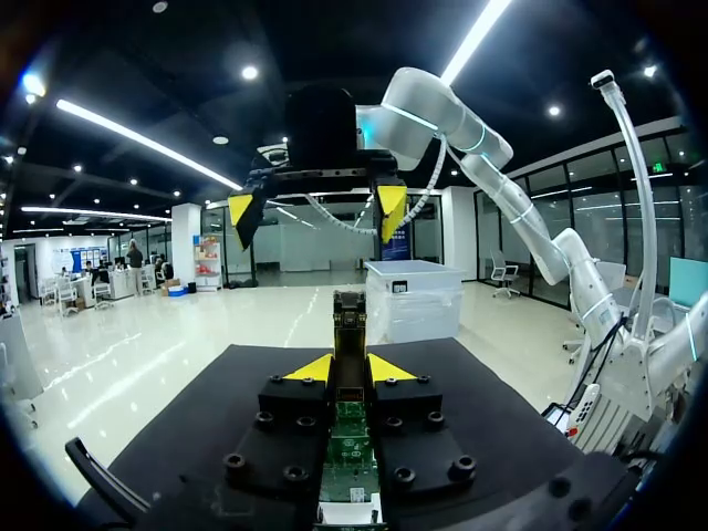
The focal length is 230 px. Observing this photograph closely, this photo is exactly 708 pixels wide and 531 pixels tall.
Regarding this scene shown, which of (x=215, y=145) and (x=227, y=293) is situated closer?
(x=215, y=145)

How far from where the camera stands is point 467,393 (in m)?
0.378

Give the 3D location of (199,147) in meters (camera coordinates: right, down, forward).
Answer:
(-2.426, -1.883, 2.635)

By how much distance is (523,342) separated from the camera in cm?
208.5

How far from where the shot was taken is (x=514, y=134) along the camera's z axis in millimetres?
2423

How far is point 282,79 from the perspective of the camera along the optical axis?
5.503 ft

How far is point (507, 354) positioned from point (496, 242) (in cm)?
372.8

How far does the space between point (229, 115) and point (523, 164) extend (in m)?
4.962

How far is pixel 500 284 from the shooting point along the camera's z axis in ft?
15.230

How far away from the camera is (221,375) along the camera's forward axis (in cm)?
44.8

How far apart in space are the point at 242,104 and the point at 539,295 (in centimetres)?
584.4

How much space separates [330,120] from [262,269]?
18.780 feet

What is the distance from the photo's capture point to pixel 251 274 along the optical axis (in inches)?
208.29

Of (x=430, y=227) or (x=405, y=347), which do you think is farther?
(x=430, y=227)

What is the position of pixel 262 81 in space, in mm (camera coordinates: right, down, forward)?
(-947, -1901, 1636)

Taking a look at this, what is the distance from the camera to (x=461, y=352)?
1.857 feet

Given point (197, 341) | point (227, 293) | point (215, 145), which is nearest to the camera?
point (197, 341)

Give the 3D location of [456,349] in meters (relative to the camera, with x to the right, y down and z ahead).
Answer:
(0.283, 0.226, 0.592)

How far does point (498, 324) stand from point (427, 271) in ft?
4.830

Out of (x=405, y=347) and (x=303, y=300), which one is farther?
(x=303, y=300)

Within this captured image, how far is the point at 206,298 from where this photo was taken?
447.8 cm

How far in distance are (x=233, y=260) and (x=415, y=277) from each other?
4.859m

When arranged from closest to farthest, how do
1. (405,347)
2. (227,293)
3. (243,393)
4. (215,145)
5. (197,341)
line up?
(243,393) → (405,347) → (197,341) → (215,145) → (227,293)
